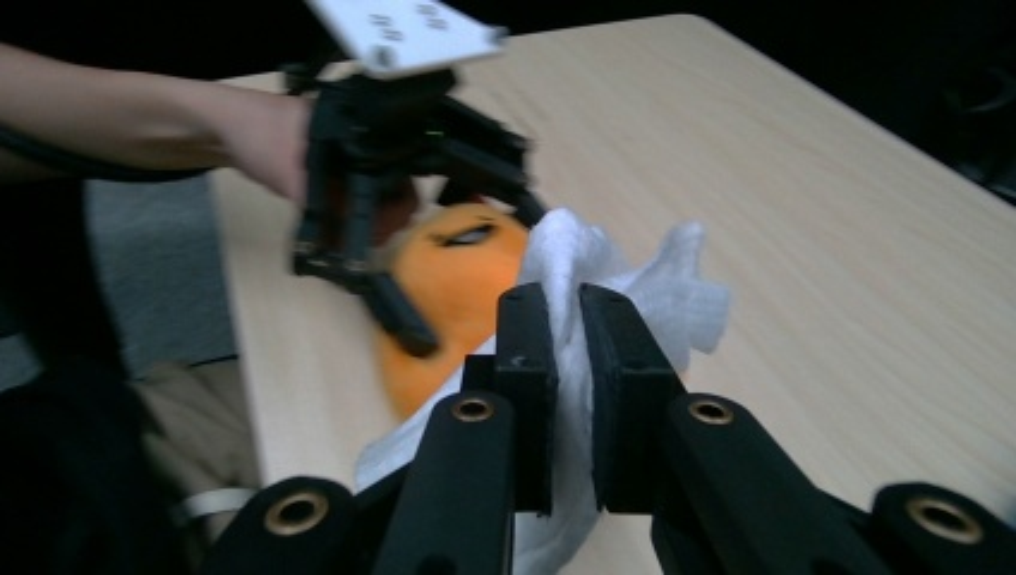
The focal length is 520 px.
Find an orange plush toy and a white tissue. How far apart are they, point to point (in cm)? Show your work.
Orange plush toy: pixel (456, 259), depth ≈ 22.7 cm
White tissue: pixel (573, 257), depth ≈ 10.2 cm
Gap in the image plane ≈ 3.6 cm
Depth gap = 22.7 - 10.2 = 12.5 cm
Straight-line distance = √(gap in the image plane² + depth gap²) = √(3.6² + 12.5²) = 13.0 cm
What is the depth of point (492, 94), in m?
0.510
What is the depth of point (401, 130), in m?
0.238
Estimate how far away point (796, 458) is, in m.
0.275
